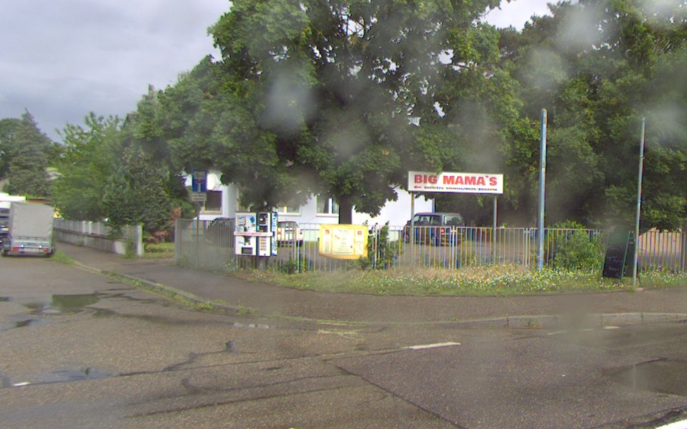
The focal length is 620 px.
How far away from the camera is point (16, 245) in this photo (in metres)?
25.7

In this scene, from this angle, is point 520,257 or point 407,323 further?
point 520,257

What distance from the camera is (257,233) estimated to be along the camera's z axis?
1536cm

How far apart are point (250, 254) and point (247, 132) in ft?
11.8

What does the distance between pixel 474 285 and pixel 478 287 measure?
0.30ft

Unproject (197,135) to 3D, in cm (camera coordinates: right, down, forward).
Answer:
(-335, -175, 1500)

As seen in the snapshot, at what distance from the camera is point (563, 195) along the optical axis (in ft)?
60.4

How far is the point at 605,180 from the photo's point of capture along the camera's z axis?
52.5 feet

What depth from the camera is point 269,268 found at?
15.4 metres

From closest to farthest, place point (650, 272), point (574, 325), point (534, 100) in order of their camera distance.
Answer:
point (574, 325), point (650, 272), point (534, 100)

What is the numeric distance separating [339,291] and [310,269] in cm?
332

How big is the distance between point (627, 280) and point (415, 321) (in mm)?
5644

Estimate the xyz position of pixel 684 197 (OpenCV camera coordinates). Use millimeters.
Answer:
(9115, -457, 15680)

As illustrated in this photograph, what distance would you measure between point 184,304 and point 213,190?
27.4m

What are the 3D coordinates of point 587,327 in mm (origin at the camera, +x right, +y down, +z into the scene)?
(3507, 1575, 8589)

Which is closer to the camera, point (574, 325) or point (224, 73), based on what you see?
point (574, 325)

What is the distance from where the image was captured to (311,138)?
1789 cm

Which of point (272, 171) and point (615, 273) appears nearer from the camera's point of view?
point (615, 273)

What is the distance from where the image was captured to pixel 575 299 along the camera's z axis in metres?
10.5

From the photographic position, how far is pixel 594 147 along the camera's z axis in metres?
17.5

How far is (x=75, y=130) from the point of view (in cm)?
3358

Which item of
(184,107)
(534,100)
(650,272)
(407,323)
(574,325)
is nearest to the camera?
(574,325)

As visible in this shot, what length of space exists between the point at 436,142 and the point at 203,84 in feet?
19.5
